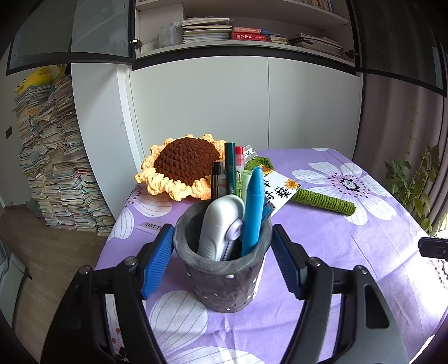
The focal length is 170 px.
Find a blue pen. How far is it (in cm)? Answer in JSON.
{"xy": [253, 207], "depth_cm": 9.0}
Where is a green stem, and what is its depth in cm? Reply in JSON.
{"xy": [325, 200], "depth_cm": 25.0}
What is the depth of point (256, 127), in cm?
65.4
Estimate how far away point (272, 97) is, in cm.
59.1
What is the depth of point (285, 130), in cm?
67.1
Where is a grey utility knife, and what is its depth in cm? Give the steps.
Location: (221, 224)
Opposite edges: (202, 223), (240, 231)
Apparent size = sqrt((240 - 202)**2 + (231 - 223)**2) = 39 px
Actual size ~ 2.4 cm
Depth = focal length * actual size / apparent size = 170 * 2.4 / 39 = 10.5 cm
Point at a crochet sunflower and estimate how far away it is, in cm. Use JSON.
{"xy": [185, 165], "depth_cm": 29.2}
